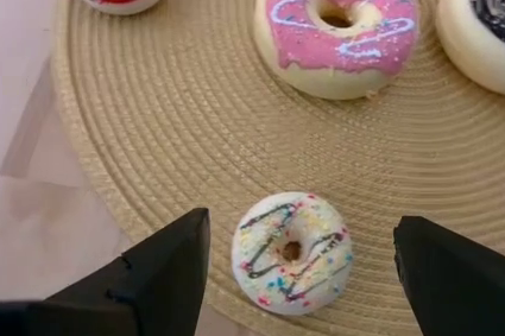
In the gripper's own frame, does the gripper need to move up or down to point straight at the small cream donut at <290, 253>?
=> Down
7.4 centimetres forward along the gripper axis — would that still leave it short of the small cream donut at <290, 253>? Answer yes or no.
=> No
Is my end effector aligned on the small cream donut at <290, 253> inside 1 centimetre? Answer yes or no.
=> No
